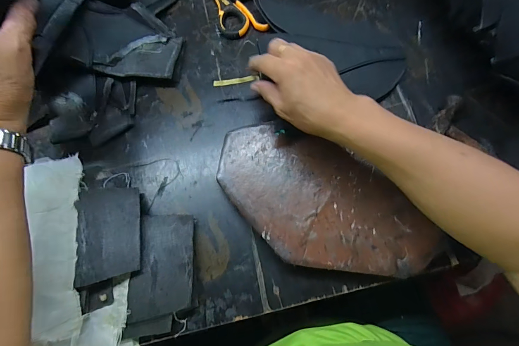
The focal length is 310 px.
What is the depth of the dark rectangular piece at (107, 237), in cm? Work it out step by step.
Endpoints: (107, 187), (107, 280)
Real size ≈ 10.0 cm
Size in the image = 280 − 187 = 93 px
Distance = focal length × real size / size in the image = 310 × 10.0 / 93 = 33.3 cm
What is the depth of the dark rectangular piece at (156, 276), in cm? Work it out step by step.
Endpoints: (163, 214), (159, 317)
Real size ≈ 11.3 cm
Size in the image = √((163 − 159)² + (317 − 214)²) = 103 px
Distance = focal length × real size / size in the image = 310 × 11.3 / 103 = 34.0 cm
